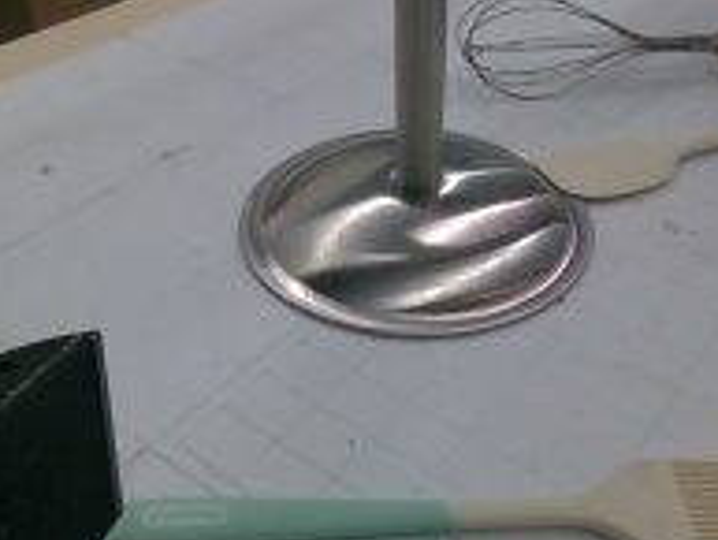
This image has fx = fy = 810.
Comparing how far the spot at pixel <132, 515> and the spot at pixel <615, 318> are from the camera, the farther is the spot at pixel <615, 318>.
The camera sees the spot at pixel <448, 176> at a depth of 36.0cm.
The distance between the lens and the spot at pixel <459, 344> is 28.6cm.
